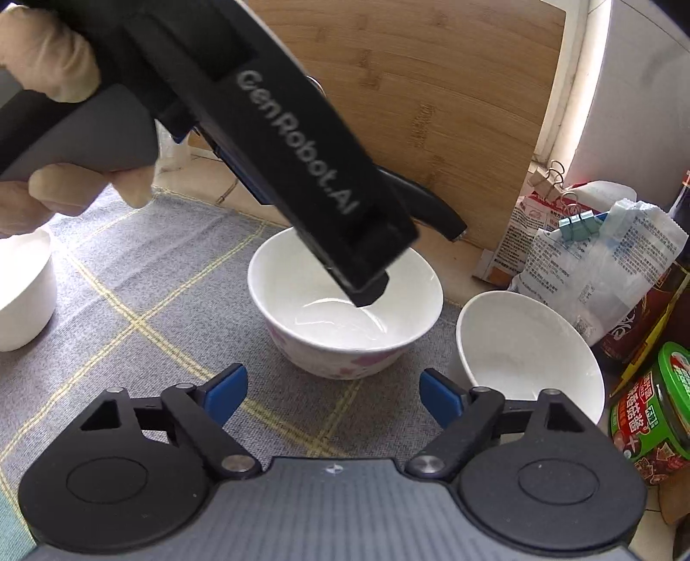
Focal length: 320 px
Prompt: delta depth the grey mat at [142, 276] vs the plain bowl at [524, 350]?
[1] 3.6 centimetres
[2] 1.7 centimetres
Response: [1] 3.6 centimetres

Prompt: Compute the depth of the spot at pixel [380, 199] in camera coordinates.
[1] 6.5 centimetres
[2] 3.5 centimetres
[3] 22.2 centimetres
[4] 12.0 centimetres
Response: [1] 6.5 centimetres

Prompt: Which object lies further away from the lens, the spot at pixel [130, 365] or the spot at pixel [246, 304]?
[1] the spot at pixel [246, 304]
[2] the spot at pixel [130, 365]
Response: [1] the spot at pixel [246, 304]

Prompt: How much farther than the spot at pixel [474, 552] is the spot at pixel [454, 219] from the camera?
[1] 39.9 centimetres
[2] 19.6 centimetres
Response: [2] 19.6 centimetres

